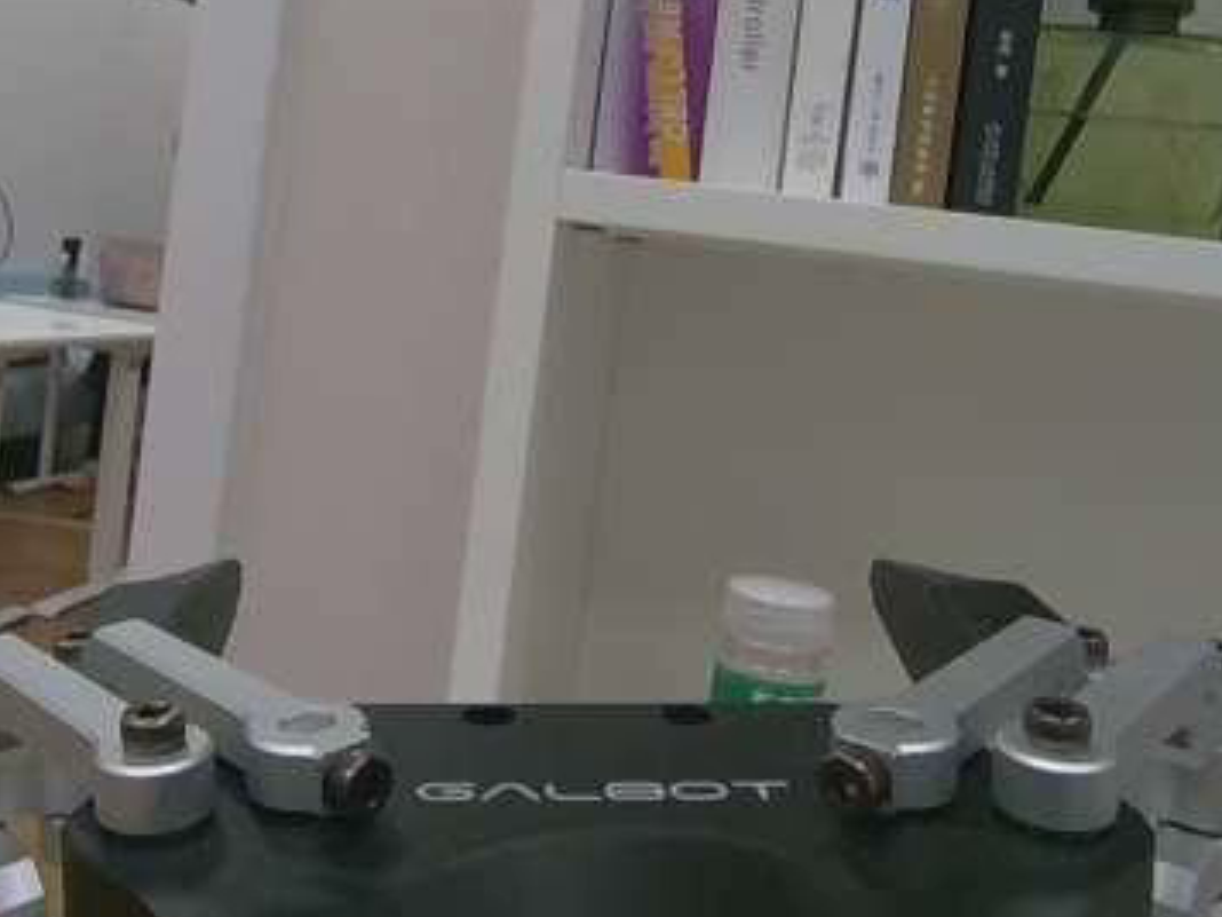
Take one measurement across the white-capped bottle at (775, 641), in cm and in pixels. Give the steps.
True size ≈ 3.9 cm
Opposite edges: (719, 638), (828, 645)
Apparent size = √((828 − 719)² + (645 − 638)²) = 109 px
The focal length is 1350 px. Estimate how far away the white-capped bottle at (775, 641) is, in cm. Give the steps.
Distance from the camera = focal length × true size / apparent size = 1350 × 3.9 / 109 = 48.3 cm
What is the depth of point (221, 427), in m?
0.756
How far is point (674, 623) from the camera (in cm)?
70.3
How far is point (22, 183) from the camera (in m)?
5.386
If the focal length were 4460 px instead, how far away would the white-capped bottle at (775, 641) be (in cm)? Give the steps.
Distance from the camera = focal length × true size / apparent size = 4460 × 3.9 / 109 = 159.6 cm
